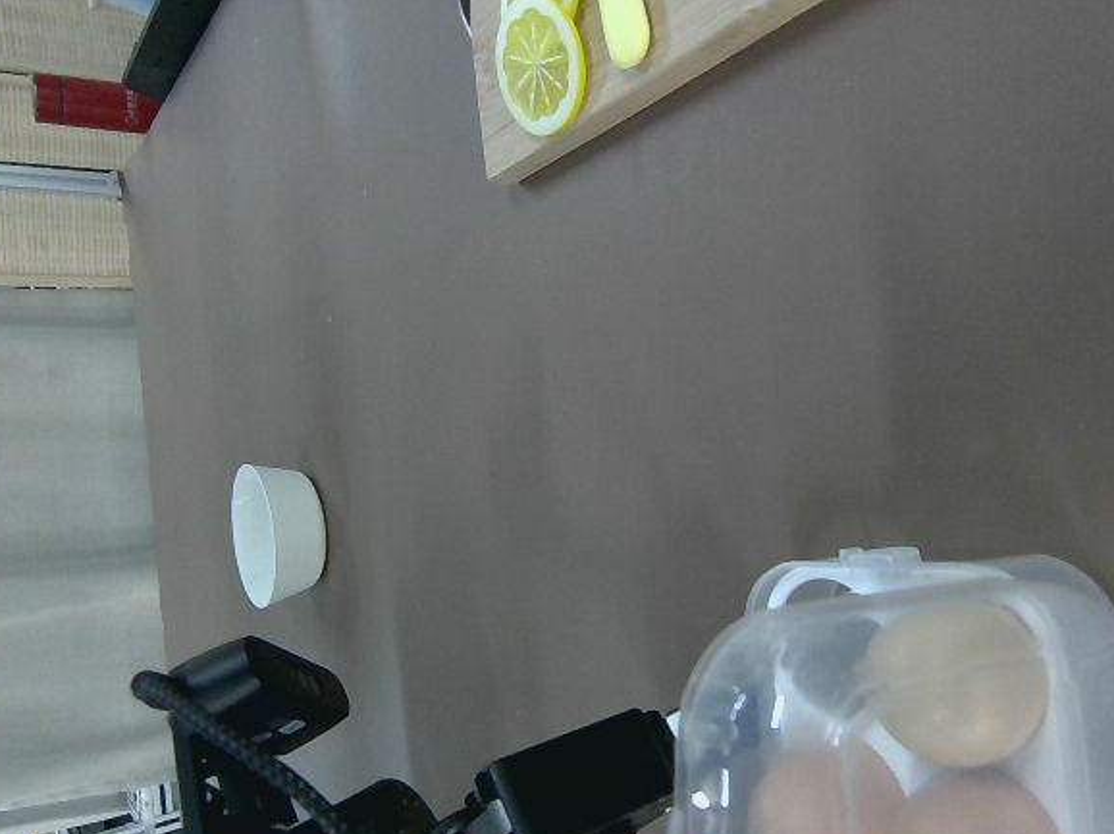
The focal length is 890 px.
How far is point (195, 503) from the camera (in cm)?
109.7
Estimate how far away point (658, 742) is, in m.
0.284
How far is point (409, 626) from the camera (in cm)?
60.2
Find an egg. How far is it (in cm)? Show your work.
Pixel: (954, 675)
Edges: (876, 706), (1042, 664)
Size in the image = sqrt((1042 - 876)^2 + (706 - 664)^2) = 171 px
Real size: about 4.0 cm
Distance = focal length * real size / size in the image = 890 * 4.0 / 171 = 20.8 cm
